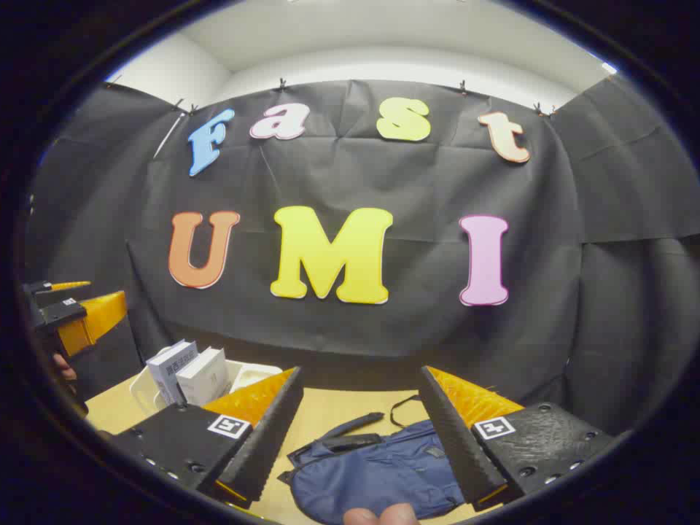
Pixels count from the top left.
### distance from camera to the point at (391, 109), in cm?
75.7

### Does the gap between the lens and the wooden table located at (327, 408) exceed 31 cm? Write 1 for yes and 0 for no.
1

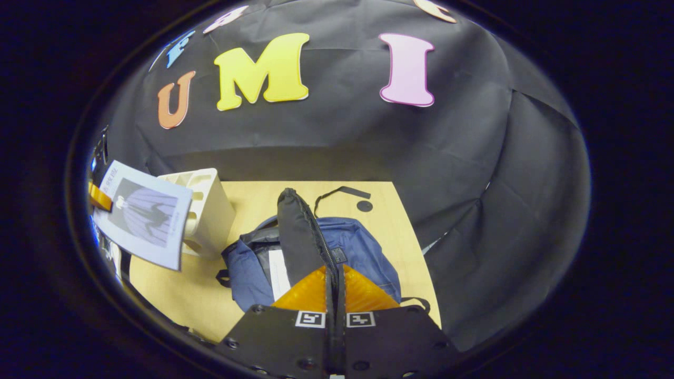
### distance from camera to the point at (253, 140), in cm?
56.1

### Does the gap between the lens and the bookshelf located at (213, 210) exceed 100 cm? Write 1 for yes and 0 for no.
0

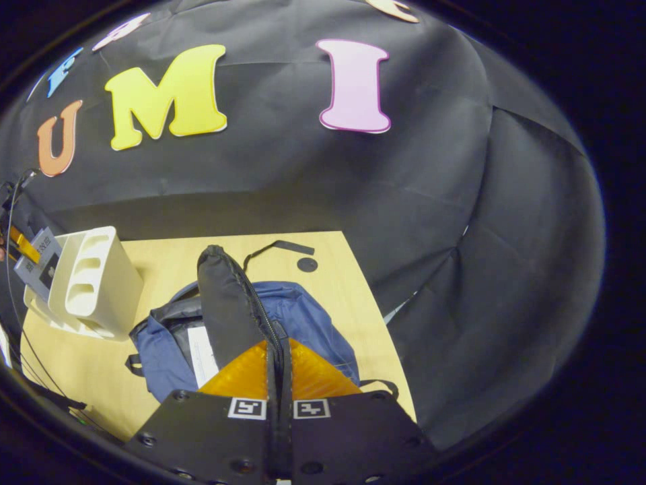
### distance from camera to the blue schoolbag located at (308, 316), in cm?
43.4

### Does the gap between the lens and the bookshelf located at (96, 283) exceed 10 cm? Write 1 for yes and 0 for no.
1

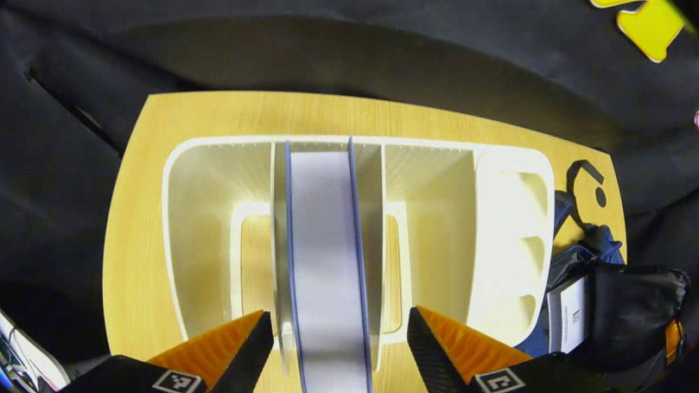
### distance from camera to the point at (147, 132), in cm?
33.7

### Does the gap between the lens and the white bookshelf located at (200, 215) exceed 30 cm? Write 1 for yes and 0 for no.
0

